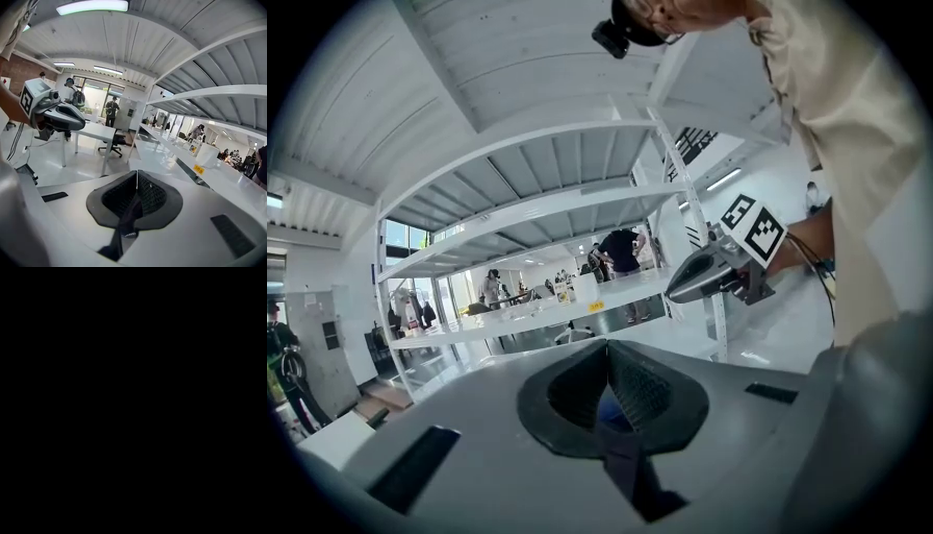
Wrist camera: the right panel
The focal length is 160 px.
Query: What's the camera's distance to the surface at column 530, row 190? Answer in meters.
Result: Somewhere near 1.093 m.
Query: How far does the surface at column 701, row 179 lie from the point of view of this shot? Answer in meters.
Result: I'd say 3.462 m.
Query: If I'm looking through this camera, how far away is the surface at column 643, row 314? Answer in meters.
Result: The depth is 2.102 m.
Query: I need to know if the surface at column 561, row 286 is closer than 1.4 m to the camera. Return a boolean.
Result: True
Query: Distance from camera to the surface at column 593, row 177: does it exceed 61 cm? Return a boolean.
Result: True
